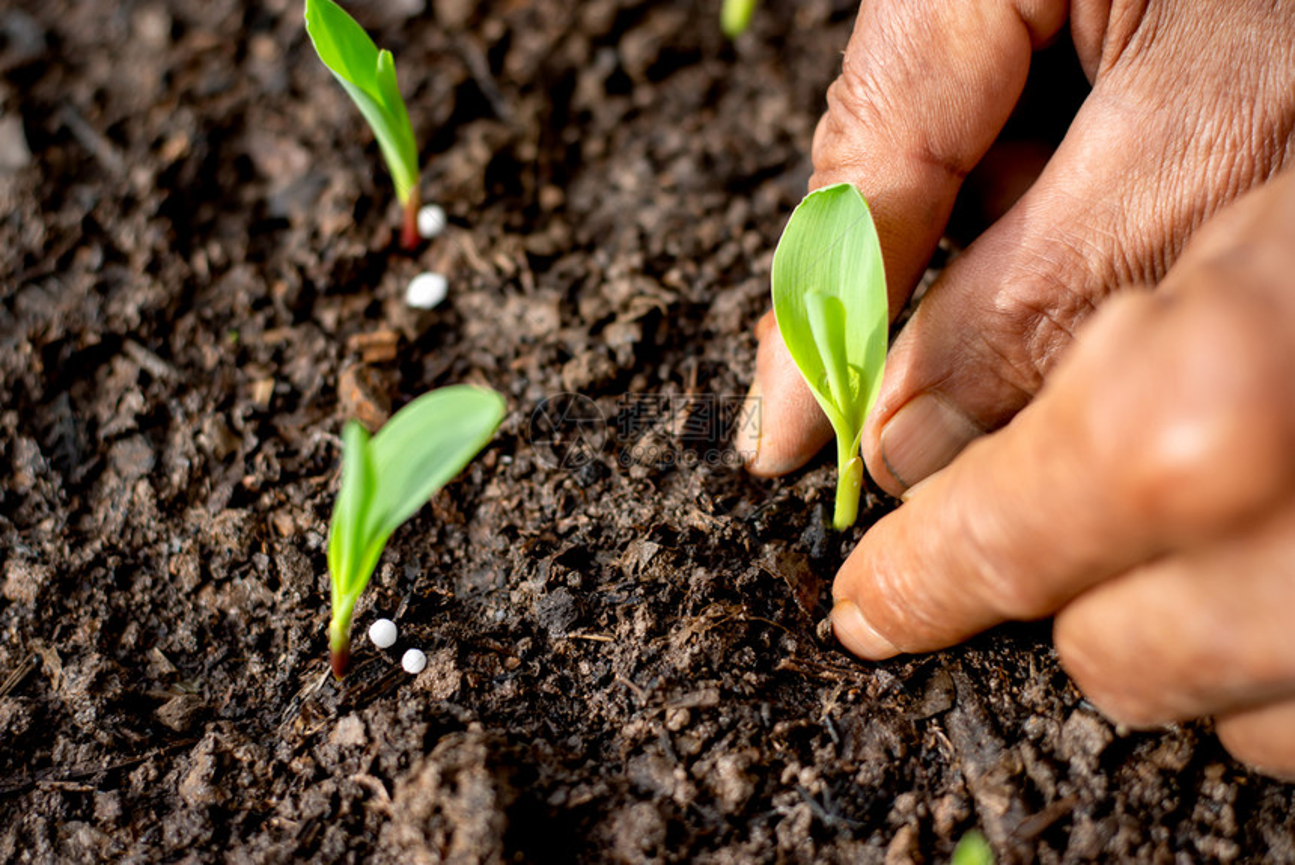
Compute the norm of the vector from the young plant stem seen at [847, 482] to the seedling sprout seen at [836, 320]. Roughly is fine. about 3 cm
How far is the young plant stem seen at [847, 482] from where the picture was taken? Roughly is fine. about 19 cm
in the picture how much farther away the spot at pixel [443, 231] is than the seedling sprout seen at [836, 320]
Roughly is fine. about 8 cm
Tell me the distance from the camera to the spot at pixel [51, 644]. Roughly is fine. about 20 cm
